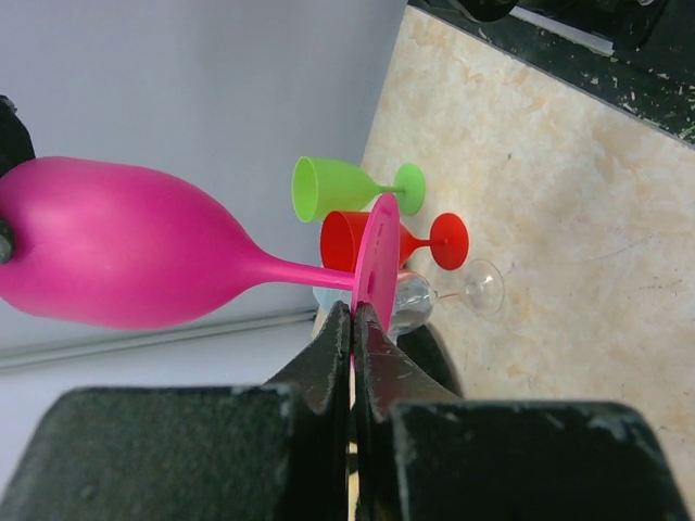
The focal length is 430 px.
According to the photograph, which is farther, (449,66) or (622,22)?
(449,66)

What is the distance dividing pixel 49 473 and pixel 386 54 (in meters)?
0.754

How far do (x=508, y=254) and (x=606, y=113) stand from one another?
6.61 inches

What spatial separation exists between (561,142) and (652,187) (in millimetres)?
94

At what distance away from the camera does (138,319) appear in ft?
0.567

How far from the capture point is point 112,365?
0.835 metres

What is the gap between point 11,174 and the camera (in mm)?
177

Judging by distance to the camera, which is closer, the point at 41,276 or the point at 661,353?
the point at 41,276

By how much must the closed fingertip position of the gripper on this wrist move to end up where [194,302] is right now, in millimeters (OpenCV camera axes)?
(-64, -3, 20)

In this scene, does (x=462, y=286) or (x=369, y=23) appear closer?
(x=462, y=286)

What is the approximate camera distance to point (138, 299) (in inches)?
6.45

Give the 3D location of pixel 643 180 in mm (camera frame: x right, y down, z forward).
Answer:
(237, -66, 343)

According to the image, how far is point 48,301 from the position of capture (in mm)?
171

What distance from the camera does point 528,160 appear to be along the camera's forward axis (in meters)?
0.438

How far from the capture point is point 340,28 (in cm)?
63.8

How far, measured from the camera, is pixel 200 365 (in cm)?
88.6

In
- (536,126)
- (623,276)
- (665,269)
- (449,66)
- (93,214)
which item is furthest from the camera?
(449,66)

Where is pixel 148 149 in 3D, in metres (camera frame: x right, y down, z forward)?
(-0.309, -0.169, 0.637)

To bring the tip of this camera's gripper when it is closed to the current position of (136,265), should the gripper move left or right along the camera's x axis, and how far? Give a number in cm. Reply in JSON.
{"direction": "left", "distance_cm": 8.3}

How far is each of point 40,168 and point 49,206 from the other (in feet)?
0.082

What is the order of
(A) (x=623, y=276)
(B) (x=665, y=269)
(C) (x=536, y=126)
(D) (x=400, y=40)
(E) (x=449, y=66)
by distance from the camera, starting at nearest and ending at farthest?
(B) (x=665, y=269) < (A) (x=623, y=276) < (C) (x=536, y=126) < (E) (x=449, y=66) < (D) (x=400, y=40)

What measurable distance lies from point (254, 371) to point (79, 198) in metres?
0.796

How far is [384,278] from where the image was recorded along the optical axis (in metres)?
0.176

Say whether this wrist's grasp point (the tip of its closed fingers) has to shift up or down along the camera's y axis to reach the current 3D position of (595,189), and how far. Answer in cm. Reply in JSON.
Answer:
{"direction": "up", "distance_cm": 8.4}

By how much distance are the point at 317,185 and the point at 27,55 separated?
1.260ft

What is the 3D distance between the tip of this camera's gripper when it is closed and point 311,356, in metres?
0.052

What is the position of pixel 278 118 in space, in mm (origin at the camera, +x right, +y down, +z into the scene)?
(-121, -232, 690)
